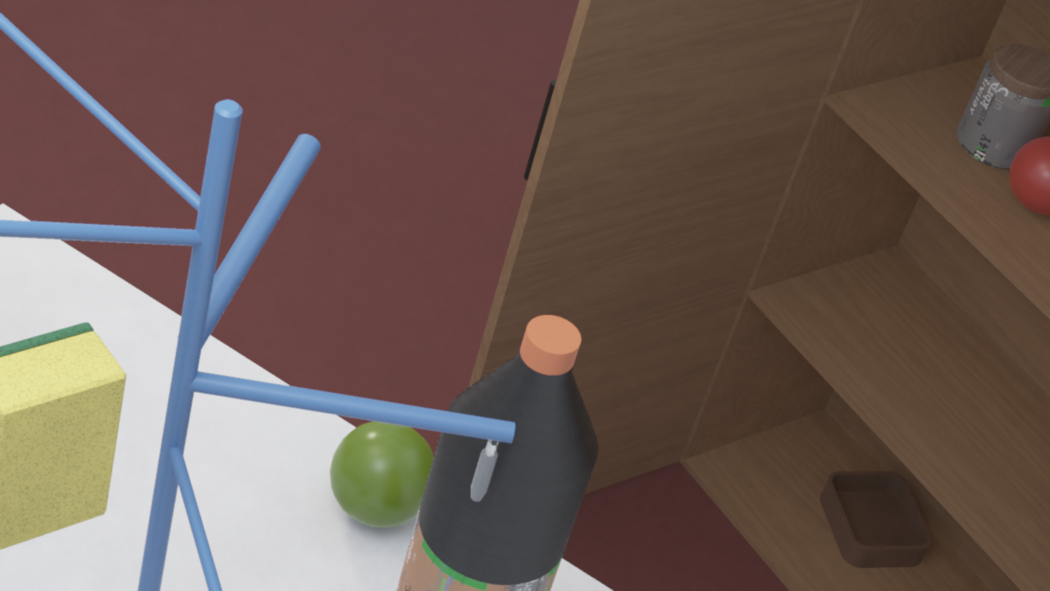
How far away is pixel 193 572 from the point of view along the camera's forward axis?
4.564 ft

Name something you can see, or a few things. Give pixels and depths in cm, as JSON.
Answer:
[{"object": "bottle", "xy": [521, 480], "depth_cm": 118.1}]

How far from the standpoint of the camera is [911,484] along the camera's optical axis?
2.65 metres

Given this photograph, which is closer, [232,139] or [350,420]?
[232,139]

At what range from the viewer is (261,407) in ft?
4.96

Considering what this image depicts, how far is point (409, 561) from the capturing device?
1.27 m

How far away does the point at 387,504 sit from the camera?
1.41m

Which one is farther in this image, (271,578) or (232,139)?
(271,578)

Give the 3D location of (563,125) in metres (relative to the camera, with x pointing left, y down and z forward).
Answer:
(-0.037, -0.160, 2.058)

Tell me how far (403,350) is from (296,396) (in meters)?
1.56

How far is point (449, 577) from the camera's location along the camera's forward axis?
1.24 metres

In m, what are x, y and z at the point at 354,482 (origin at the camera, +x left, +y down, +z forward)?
(0.110, 0.121, 1.411)

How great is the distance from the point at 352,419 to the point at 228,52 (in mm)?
709

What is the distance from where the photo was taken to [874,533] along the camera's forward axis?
2.61 meters

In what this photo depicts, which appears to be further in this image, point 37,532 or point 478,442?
point 478,442

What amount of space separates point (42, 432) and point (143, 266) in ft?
5.56

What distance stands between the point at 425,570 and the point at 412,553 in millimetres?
19

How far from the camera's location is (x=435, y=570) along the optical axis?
4.082ft
